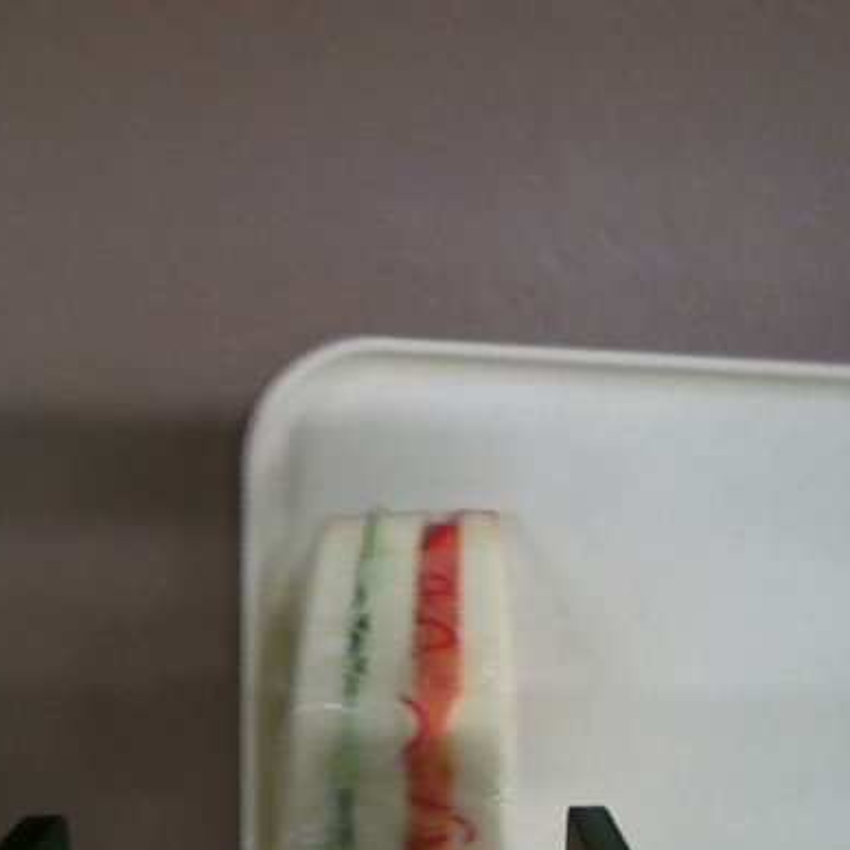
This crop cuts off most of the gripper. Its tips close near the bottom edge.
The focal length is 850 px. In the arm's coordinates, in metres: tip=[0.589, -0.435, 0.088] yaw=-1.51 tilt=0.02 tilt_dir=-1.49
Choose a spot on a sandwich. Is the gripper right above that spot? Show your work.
Sandwich: pixel (397, 745)
Going straight down, the gripper lands at: (376, 770)
Offset right in the picture ≈ 0.004 m
Offset up in the picture ≈ 0.005 m
Picture right, in the arm's axes = (cos(yaw), sin(yaw)) = (cos(-1.51), sin(-1.51)) = (0.061, -0.998)
Picture up, in the arm's axes = (-sin(yaw), cos(yaw)) = (0.998, 0.061)
Move = offset right · picture right + offset up · picture up = 0.004 · (0.061, -0.998) + 0.005 · (0.998, 0.061) = (0.005, -0.004) m
Target = tip + move = (0.589, -0.435) + (0.005, -0.004) = (0.594, -0.439) m
Length of the move = √(0.005² + (-0.004)²) = 0.006 m
Lined up (within 0.02 m)? 0.006 < 0.02, so yes
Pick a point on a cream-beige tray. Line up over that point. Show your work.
Cream-beige tray: pixel (824, 614)
Going straight down, the gripper lands at: (376, 770)
Offset right in the picture ≈ 0.127 m
Offset up in the picture ≈ 0.015 m
Picture right, in the arm's axes = (cos(yaw), sin(yaw)) = (cos(-1.51), sin(-1.51)) = (0.061, -0.998)
Picture up, in the arm's axes = (-sin(yaw), cos(yaw)) = (0.998, 0.061)
Move = offset right · picture right + offset up · picture up = 0.127 · (0.061, -0.998) + 0.015 · (0.998, 0.061) = (0.023, -0.126) m
Target = tip + move = (0.589, -0.435) + (0.023, -0.126) = (0.612, -0.561) m
Length of the move = √(0.023² + (-0.126)²) = 0.128 m
Lined up to begin with (within 0.02 m)? 0.128 ≥ 0.02, so no
